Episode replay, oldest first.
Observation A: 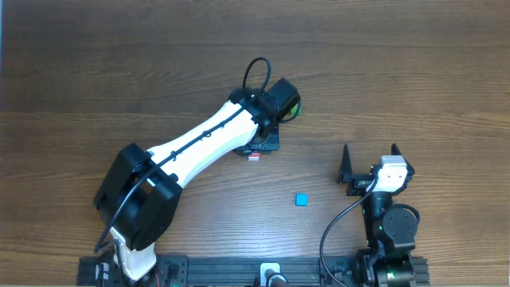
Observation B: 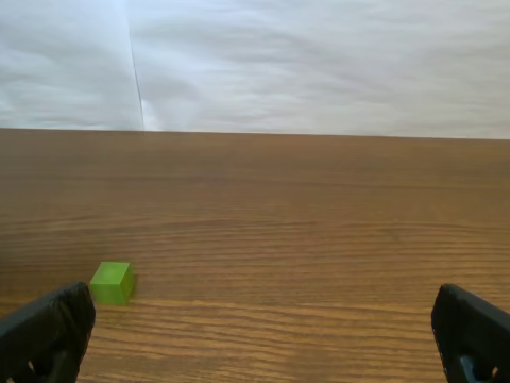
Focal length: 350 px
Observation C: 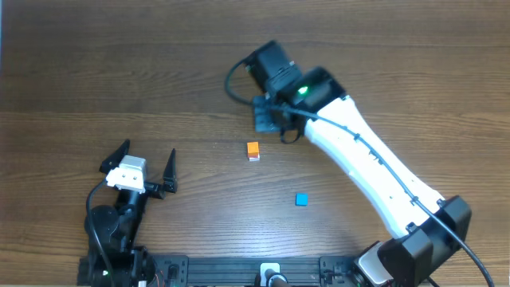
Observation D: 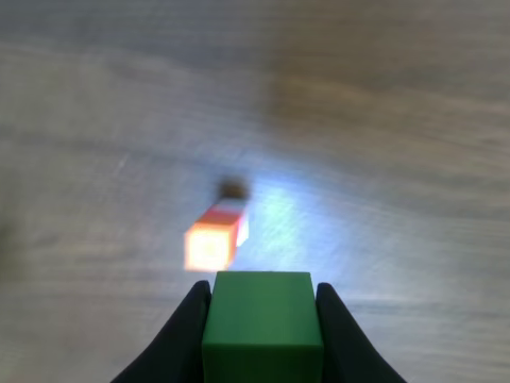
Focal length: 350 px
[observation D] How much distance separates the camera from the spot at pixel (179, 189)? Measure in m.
0.294
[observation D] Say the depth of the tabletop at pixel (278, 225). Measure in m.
0.289
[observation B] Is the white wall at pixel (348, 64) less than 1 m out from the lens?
yes
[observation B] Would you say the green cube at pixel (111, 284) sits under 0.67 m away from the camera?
yes
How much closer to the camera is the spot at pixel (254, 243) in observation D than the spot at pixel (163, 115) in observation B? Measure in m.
0.342
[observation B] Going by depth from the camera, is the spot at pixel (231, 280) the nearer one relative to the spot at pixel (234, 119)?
yes
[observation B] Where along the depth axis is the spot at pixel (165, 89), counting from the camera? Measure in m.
0.611
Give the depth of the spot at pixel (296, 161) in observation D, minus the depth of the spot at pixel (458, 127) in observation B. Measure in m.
-0.347
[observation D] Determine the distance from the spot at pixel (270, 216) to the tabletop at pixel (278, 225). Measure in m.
0.011
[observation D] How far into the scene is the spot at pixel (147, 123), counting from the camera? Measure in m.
0.288
